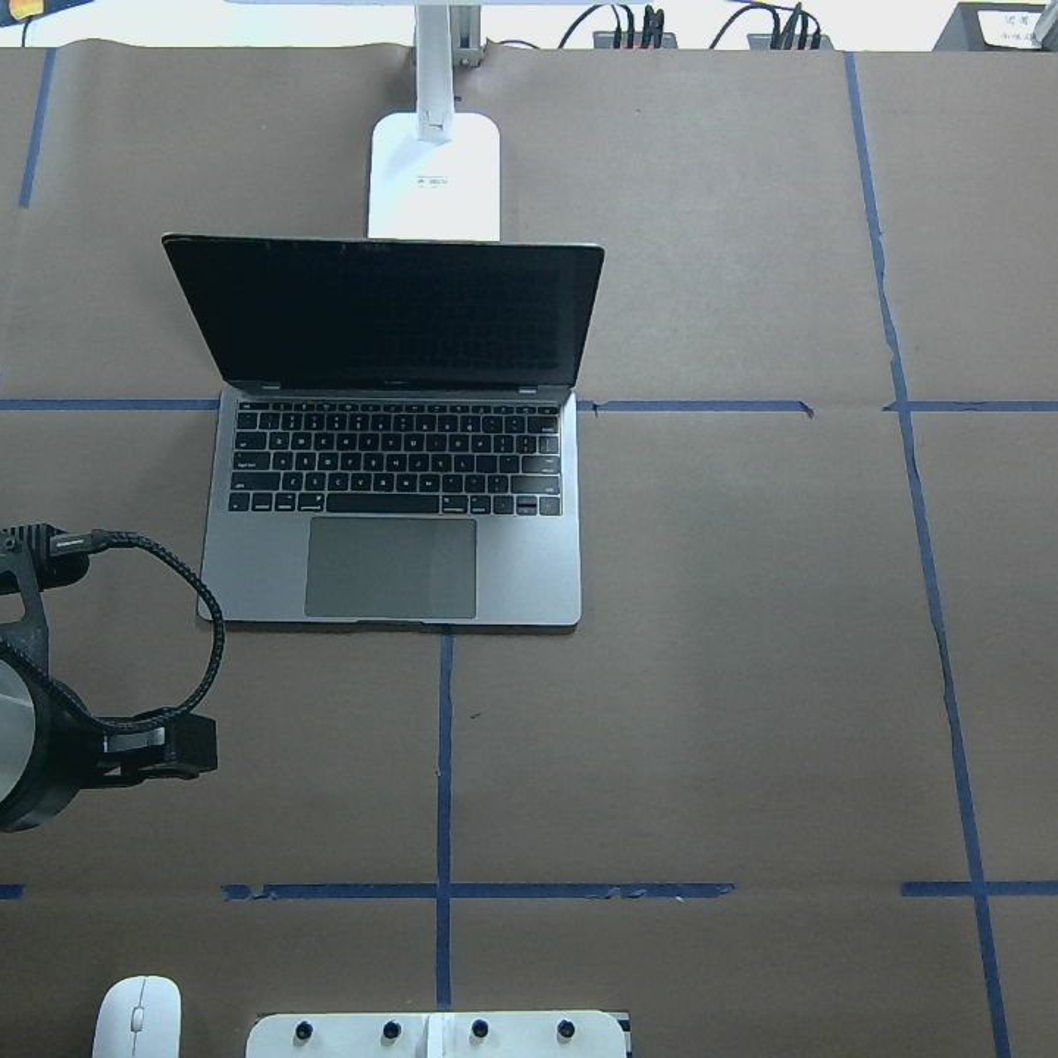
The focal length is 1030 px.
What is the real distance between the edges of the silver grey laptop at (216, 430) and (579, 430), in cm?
31.2
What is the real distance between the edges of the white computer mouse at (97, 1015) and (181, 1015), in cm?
5.6
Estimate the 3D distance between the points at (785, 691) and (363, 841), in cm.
34.9
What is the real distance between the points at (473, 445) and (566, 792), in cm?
29.4
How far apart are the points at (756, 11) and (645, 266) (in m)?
0.451
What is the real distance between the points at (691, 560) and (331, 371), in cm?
34.9
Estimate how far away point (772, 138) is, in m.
1.004
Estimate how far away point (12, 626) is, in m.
0.456
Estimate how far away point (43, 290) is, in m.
0.934
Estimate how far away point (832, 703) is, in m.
0.808
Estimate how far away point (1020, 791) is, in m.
0.789
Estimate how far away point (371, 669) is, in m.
0.816
